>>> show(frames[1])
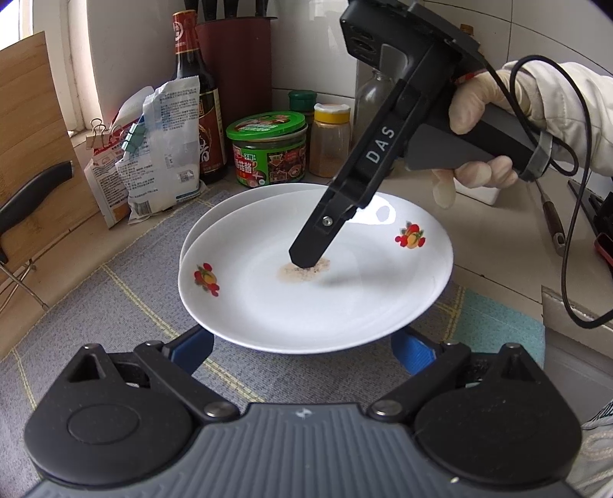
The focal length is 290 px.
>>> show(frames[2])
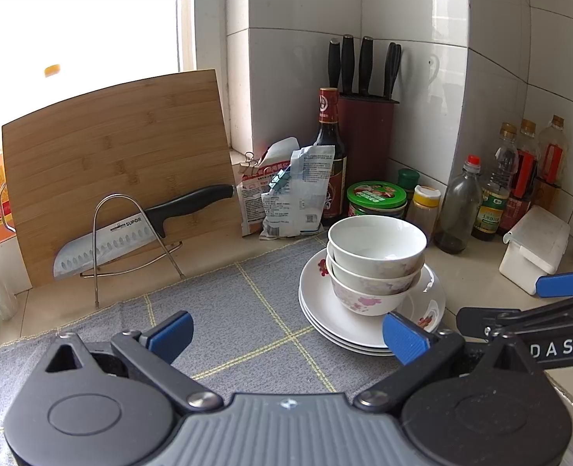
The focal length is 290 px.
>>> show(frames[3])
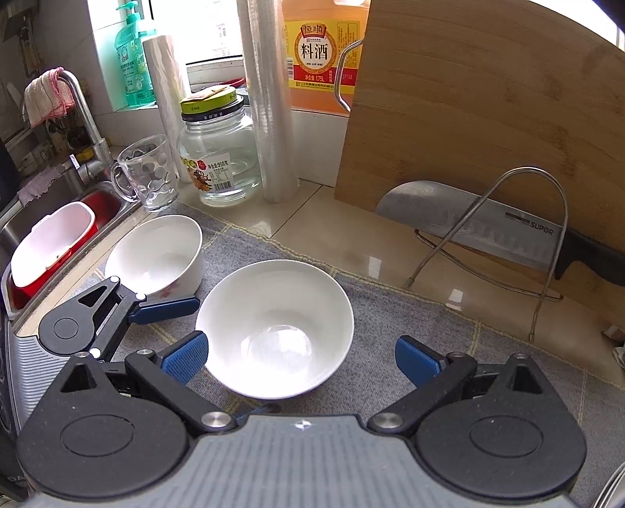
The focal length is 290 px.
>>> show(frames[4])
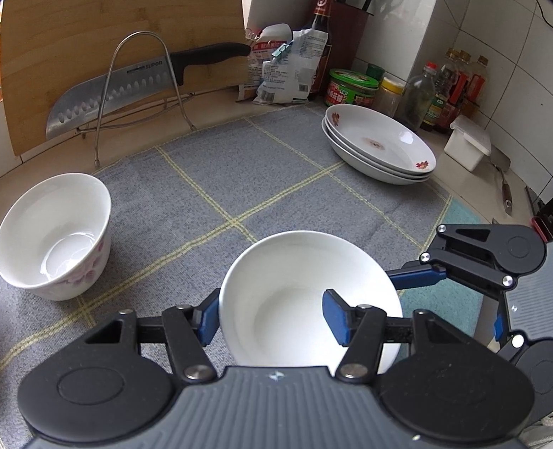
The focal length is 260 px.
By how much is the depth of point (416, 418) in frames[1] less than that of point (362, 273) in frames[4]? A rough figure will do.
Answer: 4 inches.
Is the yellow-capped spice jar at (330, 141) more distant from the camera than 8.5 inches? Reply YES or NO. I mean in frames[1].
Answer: YES.
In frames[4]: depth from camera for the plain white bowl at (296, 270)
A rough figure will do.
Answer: 7 inches.
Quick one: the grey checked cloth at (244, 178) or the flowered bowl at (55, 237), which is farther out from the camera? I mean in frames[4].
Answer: The grey checked cloth.
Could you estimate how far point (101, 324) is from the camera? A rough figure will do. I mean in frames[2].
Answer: 13 inches.
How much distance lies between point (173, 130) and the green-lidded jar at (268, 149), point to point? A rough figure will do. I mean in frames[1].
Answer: 5 inches.
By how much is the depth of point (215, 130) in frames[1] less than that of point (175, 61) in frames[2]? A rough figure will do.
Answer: 7 inches.
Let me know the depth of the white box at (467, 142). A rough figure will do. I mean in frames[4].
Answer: 18 inches.
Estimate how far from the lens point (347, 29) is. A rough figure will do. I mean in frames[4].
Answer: 17 inches.
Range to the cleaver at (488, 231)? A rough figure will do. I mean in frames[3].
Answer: 8 inches.
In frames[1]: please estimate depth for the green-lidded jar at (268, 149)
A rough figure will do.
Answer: 12 inches.
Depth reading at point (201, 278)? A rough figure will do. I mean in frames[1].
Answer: 6 inches.
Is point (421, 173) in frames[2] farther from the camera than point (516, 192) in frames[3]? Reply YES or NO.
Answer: YES.
